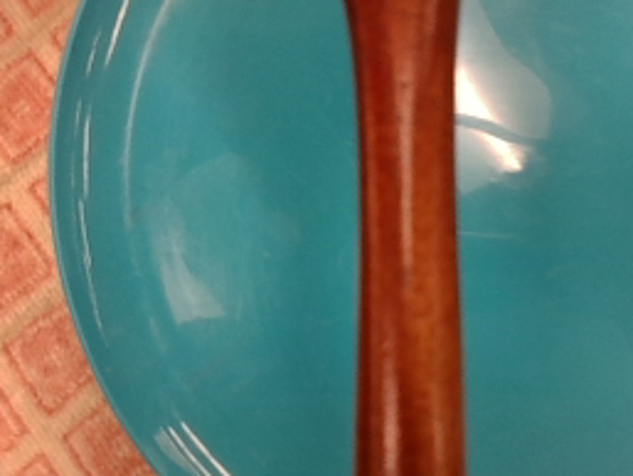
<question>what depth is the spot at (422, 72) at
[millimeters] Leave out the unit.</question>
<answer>87</answer>
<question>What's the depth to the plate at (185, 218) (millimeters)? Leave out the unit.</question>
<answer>147</answer>
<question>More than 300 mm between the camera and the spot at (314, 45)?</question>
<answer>no</answer>
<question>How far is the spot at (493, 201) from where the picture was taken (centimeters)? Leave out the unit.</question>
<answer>14.5</answer>
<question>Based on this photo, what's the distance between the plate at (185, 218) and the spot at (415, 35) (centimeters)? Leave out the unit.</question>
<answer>7.3</answer>
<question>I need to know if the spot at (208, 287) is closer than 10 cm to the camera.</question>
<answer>no</answer>
